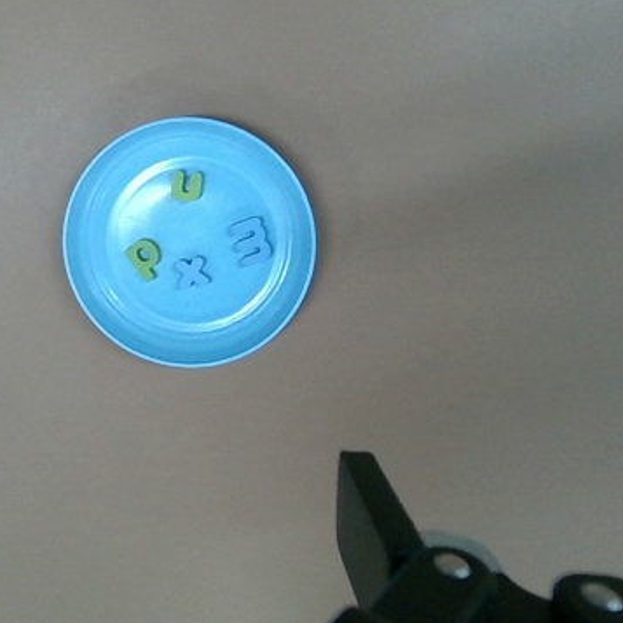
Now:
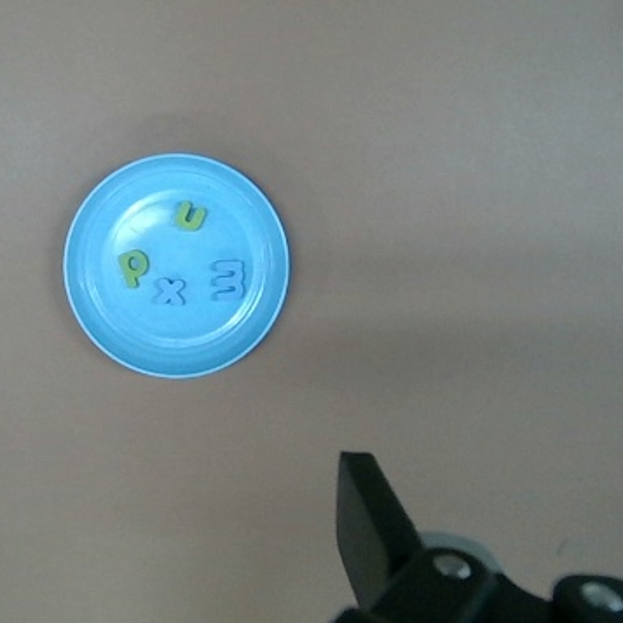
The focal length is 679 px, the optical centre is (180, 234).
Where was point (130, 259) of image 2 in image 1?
[138, 250]
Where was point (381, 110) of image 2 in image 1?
out of view
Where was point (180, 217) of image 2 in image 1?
[177, 189]
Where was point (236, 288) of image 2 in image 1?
[262, 248]
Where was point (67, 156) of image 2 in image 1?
[38, 161]
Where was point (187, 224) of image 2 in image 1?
[186, 194]
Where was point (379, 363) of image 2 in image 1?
[447, 285]
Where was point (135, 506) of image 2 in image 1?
[224, 502]
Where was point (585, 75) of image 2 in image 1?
out of view
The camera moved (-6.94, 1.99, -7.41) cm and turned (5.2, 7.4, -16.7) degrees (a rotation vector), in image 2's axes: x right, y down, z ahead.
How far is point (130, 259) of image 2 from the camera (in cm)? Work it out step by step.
In image 1: (138, 250)
Lens distortion: small
Without the rotation = (138, 250) rotated by (-5.2, -7.4, 16.7) degrees = (38, 286)
Shift in x = 38 - 130 = -92 px
Pixels from centre = 38 - 180 = -142 px
Depth = (focal length · move right - pixels from centre · move ahead) / shift = (679 · (-6.94) - (-142) · (-7.41)) / (-92) = (-4712.26 - 1052.22) / (-92) = -5764.48 / (-92) = 62.7 cm
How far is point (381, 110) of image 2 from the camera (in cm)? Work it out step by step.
In image 1: out of view, so can't triangulate
Estimated depth ≈ 62.0 cm
